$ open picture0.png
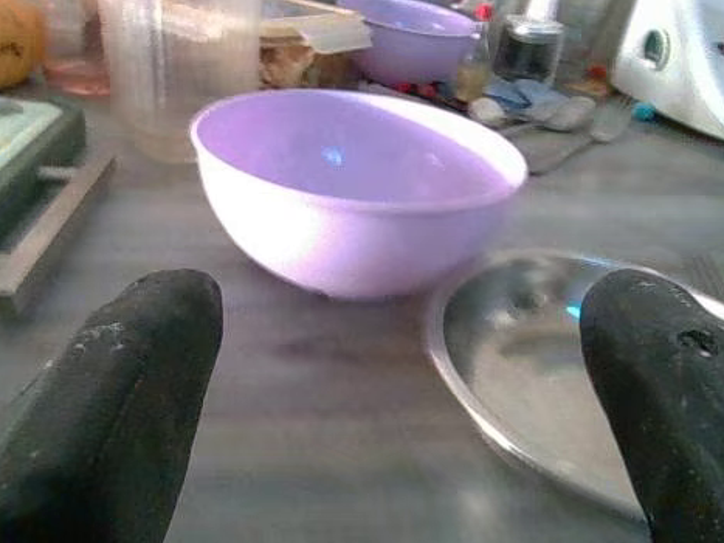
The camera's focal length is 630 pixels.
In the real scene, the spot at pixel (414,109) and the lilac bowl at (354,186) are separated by 51 millimetres, point to point.
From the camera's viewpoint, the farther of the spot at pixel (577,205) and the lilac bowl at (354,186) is the spot at pixel (577,205).
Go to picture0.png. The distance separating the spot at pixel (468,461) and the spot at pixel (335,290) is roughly 81 millimetres.
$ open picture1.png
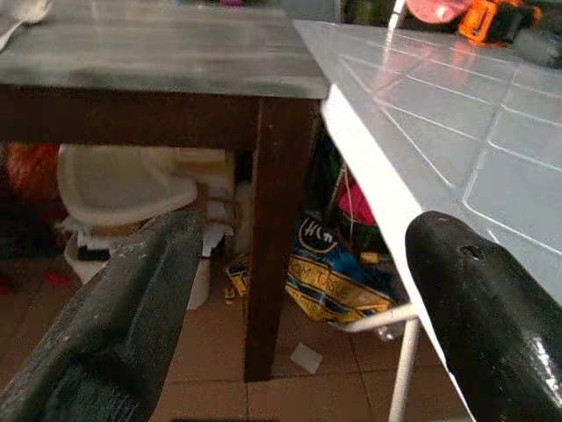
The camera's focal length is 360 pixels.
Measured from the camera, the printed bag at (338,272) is 795 millimetres away.
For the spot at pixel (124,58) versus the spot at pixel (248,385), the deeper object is the spot at pixel (248,385).
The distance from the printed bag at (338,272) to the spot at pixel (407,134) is 556 millimetres.
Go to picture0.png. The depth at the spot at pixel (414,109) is 318 millimetres.
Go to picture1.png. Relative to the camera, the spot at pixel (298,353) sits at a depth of 873 millimetres.
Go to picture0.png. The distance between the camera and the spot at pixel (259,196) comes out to 217 millimetres.
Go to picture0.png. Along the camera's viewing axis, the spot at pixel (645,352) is 79 millimetres out.
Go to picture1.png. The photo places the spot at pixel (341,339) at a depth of 914 millimetres.
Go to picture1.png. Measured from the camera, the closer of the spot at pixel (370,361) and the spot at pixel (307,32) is the spot at pixel (307,32).
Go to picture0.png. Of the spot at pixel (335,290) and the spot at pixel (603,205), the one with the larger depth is the spot at pixel (603,205).
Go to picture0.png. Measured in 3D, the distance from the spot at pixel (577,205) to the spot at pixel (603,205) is 20 millimetres.
